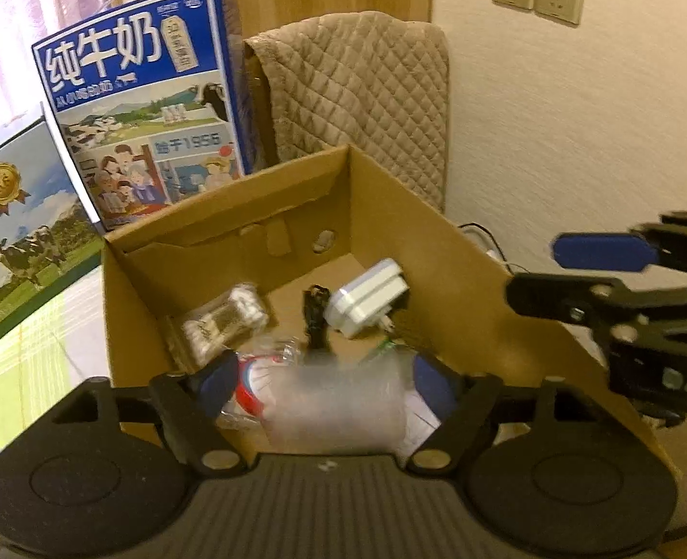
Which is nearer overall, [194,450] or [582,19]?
[194,450]

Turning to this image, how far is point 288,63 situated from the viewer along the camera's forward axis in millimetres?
411

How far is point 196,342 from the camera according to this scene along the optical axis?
0.915 ft

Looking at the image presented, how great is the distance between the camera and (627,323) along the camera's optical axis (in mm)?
79

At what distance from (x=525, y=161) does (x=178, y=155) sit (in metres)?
0.591

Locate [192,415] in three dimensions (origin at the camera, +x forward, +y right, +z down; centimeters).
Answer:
(7.5, -3.5, 3.2)

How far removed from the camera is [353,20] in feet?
1.467

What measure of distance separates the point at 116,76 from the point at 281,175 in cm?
21.7

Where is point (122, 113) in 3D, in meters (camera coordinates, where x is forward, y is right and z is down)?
(0.295, -0.230, -0.173)

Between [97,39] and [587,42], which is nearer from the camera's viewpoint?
[97,39]

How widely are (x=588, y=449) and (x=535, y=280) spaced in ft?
0.270

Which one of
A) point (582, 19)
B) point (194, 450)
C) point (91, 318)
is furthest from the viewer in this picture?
point (582, 19)

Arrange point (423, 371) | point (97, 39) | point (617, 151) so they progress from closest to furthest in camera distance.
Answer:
point (423, 371), point (97, 39), point (617, 151)

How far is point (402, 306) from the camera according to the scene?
0.319 m

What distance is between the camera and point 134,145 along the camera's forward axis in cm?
32.7

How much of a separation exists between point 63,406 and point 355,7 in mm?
626

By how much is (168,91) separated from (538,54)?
1.846ft

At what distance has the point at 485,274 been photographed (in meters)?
0.202

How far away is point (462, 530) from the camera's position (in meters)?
0.043

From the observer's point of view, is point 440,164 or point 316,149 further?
point 440,164

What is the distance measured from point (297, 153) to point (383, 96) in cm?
19.0

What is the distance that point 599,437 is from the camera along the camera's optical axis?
2.28 inches

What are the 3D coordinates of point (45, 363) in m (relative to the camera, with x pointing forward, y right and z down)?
(0.279, -0.317, 0.093)
